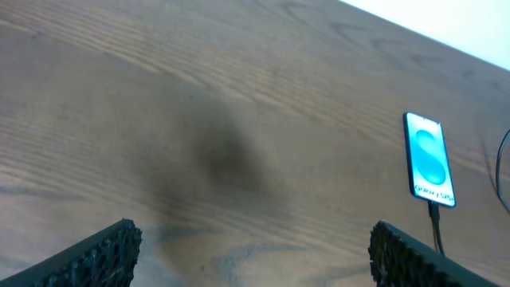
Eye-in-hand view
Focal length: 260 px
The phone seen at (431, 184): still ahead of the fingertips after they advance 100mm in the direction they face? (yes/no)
yes
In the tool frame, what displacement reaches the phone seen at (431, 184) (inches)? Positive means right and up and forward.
(+10.6, -6.2, +10.1)
